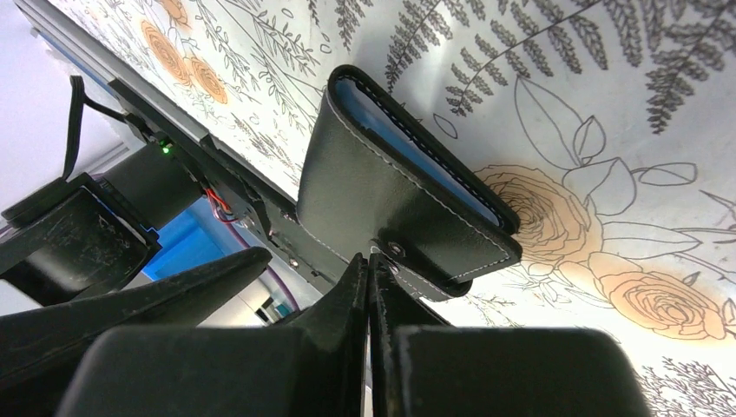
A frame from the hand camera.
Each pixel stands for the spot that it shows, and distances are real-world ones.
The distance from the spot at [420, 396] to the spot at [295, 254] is 297 millimeters.
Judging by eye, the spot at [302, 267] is 335 millimeters from the camera.
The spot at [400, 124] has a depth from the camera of 112 millimeters.
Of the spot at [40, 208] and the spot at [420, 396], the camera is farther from the spot at [40, 208].
